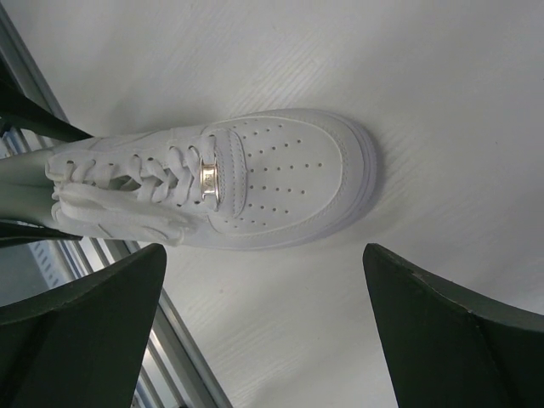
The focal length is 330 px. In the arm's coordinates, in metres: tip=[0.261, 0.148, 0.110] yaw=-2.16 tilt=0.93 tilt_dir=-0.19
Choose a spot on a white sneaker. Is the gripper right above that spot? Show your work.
White sneaker: pixel (274, 178)
Where the gripper would land: (317, 234)
Error right in the picture ≈ -0.021 m
Error up in the picture ≈ 0.035 m
Picture right, in the arm's axes = (cos(yaw), sin(yaw)) = (cos(-2.16), sin(-2.16)) = (-0.556, -0.831)
Picture up, in the arm's axes = (-sin(yaw), cos(yaw)) = (0.831, -0.556)
Move = error right × picture right + error up × picture up = -0.021 × (-0.556, -0.831) + 0.035 × (0.831, -0.556) = (0.041, -0.002) m
New position = tip + move = (0.261, 0.148) + (0.041, -0.002) = (0.302, 0.146) m
Distance to move = √(0.041² + (-0.002)²) = 0.041 m
Lined up (within 0.02 m)? 0.041 ≥ 0.02, so no
